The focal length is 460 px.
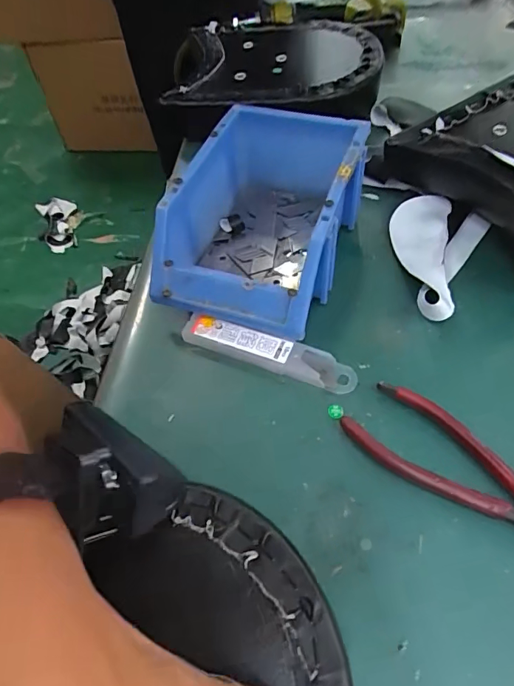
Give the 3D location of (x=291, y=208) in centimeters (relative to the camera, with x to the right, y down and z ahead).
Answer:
(3.1, -12.2, 42.1)

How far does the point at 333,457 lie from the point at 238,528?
0.298 ft

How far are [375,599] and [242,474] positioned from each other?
99mm

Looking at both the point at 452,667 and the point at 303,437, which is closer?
the point at 452,667

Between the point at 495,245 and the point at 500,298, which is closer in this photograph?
the point at 500,298

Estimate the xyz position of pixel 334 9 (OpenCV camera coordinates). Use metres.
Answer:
(0.101, -0.434, 0.605)

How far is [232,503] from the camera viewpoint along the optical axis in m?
0.228

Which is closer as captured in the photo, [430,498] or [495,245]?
[430,498]

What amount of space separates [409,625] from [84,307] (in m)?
1.251

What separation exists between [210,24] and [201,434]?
0.498 metres

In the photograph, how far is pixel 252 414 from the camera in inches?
12.26

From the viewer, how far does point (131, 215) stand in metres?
1.551

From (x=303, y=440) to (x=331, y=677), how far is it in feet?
0.439

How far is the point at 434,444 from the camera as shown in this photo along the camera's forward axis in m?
0.291

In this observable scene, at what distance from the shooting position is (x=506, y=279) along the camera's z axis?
35.8 centimetres

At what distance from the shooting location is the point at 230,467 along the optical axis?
292 mm

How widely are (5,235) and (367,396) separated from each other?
63.84 inches

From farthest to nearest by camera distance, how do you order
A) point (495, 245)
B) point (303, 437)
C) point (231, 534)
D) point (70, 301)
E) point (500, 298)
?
point (70, 301), point (495, 245), point (500, 298), point (303, 437), point (231, 534)

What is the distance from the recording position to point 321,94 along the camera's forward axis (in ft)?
1.490

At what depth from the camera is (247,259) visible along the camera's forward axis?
1.261ft

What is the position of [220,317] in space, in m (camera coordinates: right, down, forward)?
(-0.027, -0.019, 0.341)

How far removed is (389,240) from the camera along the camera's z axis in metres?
0.385

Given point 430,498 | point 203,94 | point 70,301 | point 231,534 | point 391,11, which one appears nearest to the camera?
point 231,534
